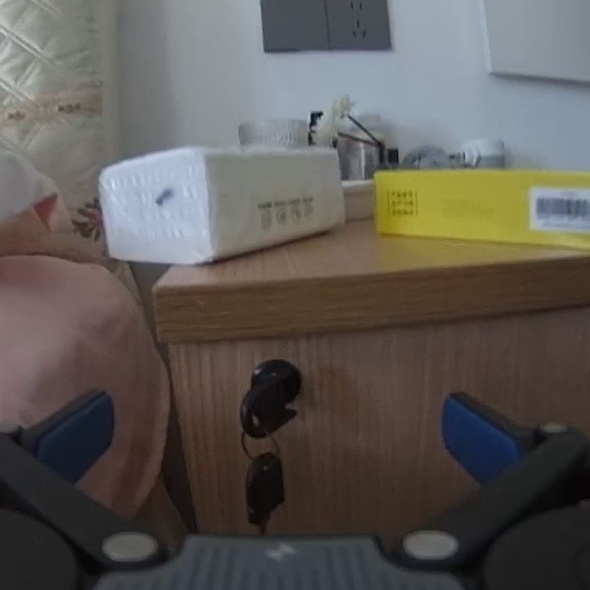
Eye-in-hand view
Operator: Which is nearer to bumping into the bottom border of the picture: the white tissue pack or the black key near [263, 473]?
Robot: the black key
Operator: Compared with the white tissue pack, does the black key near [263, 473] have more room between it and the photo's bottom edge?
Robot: no
